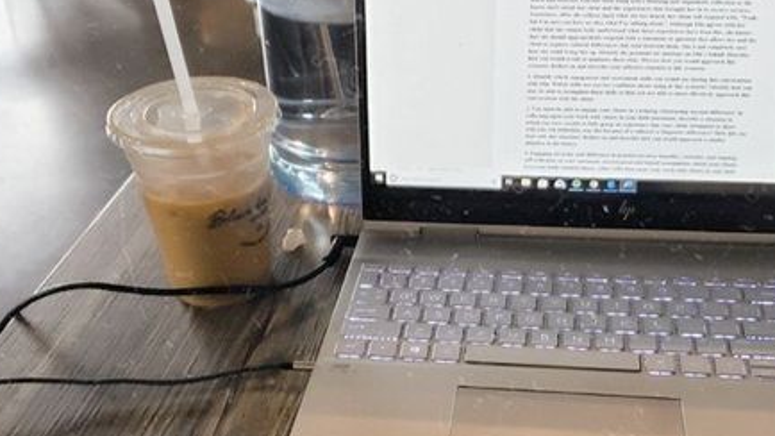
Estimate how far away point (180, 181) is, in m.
0.756
